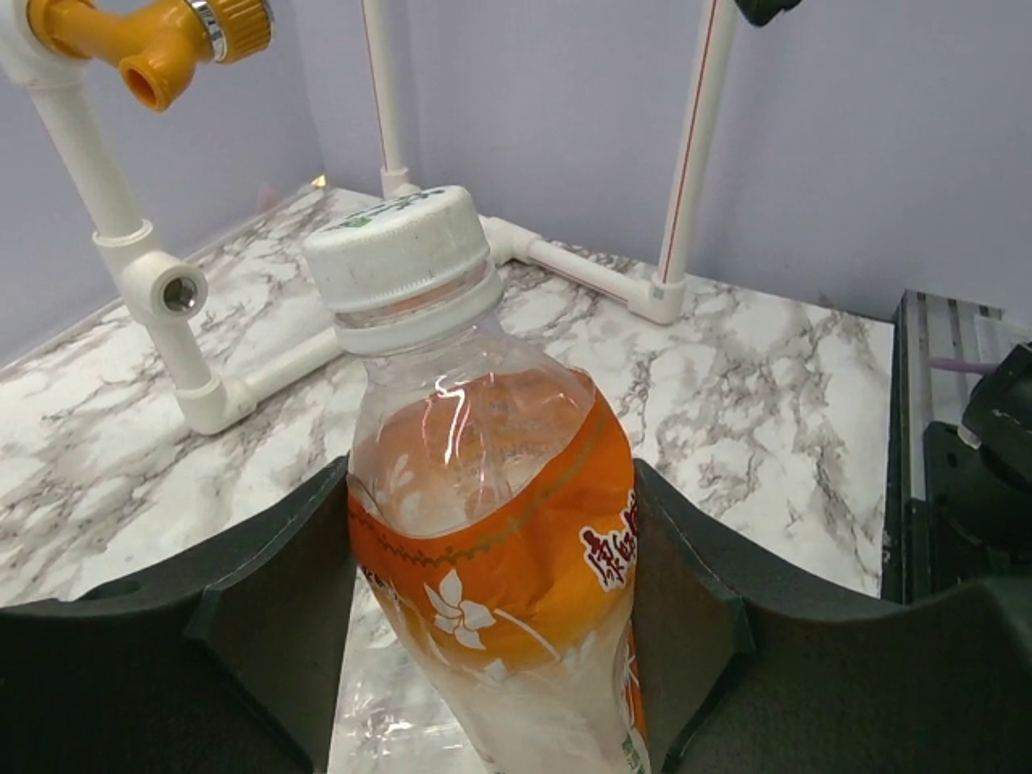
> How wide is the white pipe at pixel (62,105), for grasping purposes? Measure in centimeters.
2.4 cm
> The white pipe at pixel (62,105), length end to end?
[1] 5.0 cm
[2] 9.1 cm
[2]
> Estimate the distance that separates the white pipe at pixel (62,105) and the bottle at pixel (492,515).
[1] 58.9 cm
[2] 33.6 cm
[2]
